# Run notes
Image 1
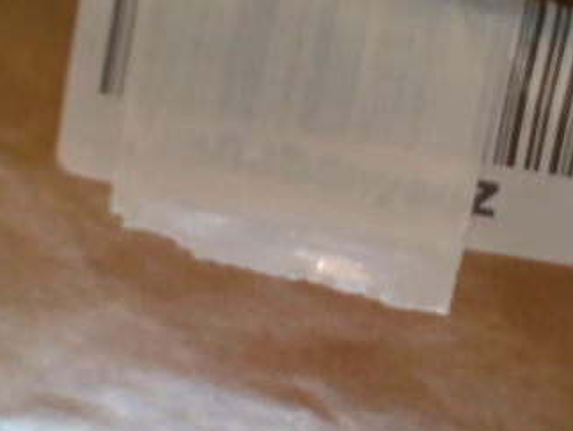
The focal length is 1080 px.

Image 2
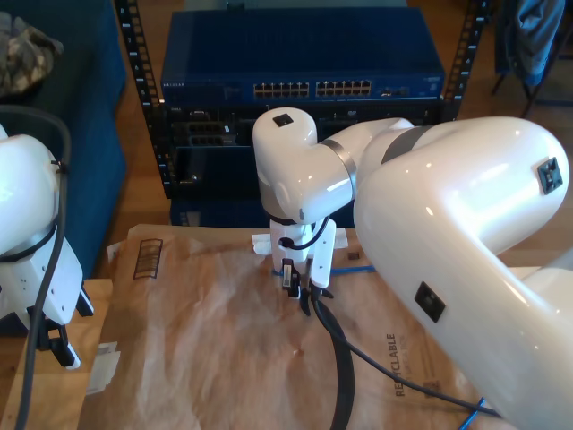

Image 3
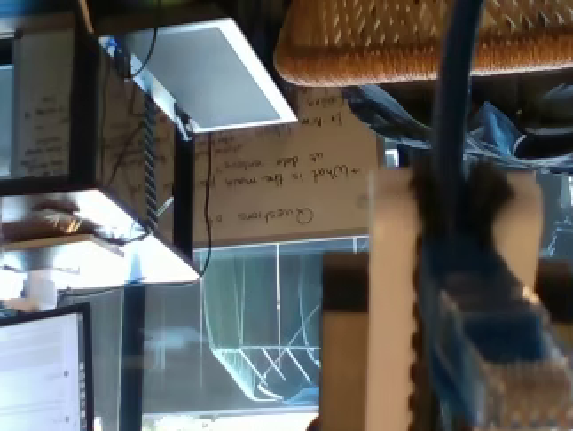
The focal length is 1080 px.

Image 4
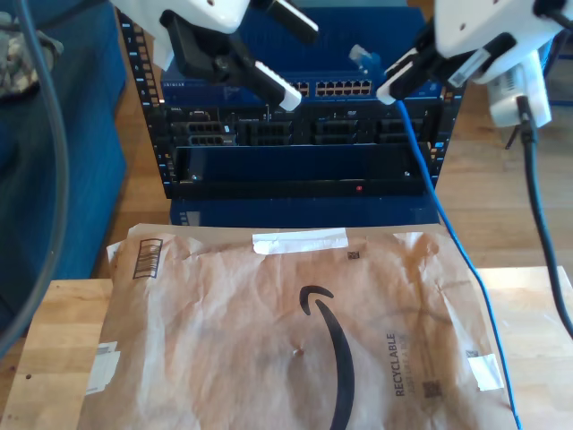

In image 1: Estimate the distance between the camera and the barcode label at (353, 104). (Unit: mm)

140 mm

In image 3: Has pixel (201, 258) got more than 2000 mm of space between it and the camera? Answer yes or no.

Yes

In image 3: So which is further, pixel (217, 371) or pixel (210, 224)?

Pixel (217, 371)

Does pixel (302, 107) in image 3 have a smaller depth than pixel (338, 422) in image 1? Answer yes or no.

No

